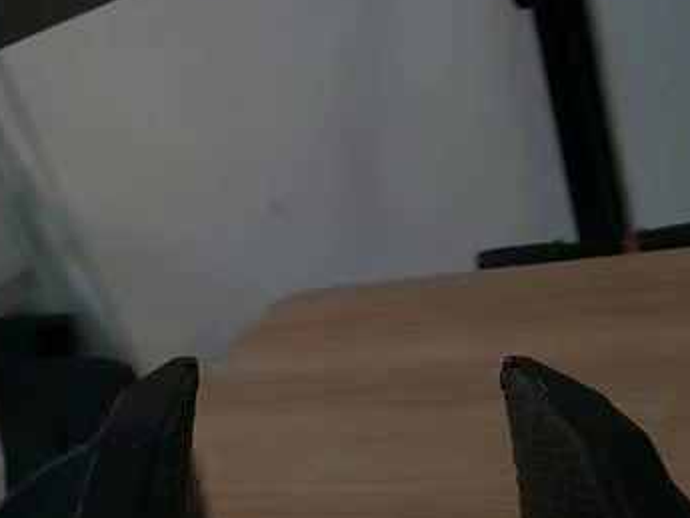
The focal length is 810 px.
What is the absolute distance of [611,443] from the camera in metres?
0.085

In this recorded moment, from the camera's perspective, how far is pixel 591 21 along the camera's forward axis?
0.817 meters

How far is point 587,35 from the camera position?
2.678 feet

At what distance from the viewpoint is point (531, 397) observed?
0.331 ft

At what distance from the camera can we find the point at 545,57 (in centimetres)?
83.0

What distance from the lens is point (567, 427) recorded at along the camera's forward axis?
0.290 ft

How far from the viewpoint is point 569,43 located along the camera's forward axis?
815mm
